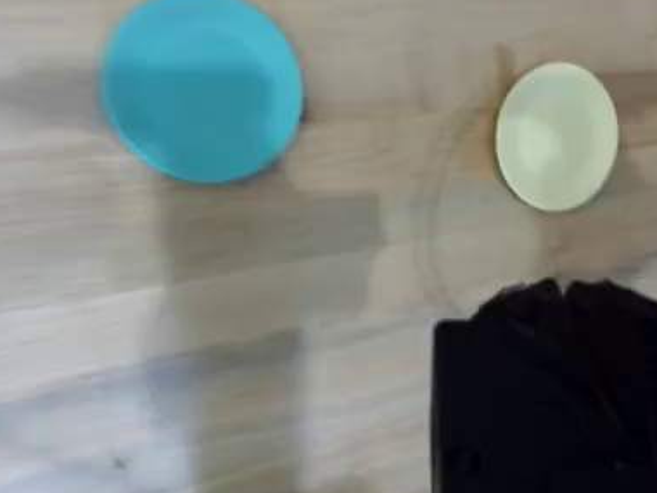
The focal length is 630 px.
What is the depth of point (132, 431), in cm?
39.6
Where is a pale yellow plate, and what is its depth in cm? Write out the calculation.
Pixel: (557, 135)
Endpoints: (557, 63), (557, 211)
Apparent span = 211 - 63 = 148 px
True span ≈ 11.5 cm
Depth = focal length * true span / apparent span = 630 * 11.5 / 148 = 49.0 cm
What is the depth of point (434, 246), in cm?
46.8
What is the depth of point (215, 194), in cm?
39.7
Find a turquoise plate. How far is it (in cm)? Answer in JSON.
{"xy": [203, 85], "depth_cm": 38.2}
